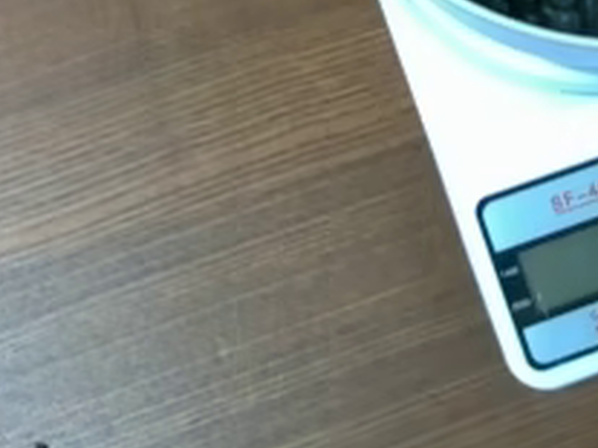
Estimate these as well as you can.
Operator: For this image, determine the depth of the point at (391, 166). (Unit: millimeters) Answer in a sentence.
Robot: The depth of the point at (391, 166) is 312 millimeters.
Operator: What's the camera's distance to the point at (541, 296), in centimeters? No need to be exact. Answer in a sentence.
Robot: The point at (541, 296) sits 28 centimeters from the camera.
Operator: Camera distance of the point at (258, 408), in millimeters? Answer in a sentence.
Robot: From where the picture was taken, the point at (258, 408) is about 310 millimeters away.
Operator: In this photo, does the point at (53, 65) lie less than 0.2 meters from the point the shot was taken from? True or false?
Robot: false
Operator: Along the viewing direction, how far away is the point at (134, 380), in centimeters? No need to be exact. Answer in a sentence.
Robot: From where the picture was taken, the point at (134, 380) is about 32 centimeters away.
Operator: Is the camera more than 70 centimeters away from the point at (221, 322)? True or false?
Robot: false
